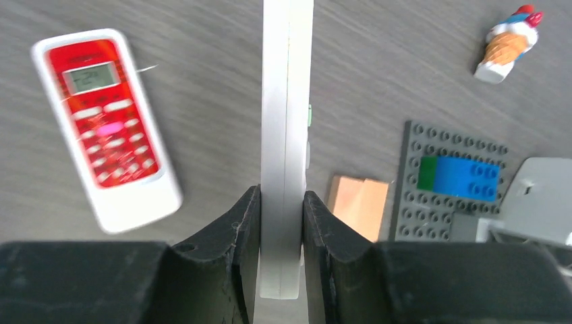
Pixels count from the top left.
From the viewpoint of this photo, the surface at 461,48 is 30 centimeters away.
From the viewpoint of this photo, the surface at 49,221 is 20 centimeters away.
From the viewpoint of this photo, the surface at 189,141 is 22 centimeters away.
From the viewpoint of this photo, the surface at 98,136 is 19 centimeters away.
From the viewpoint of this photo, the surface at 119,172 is 19 centimeters away.
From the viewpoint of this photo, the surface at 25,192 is 19 centimeters away.
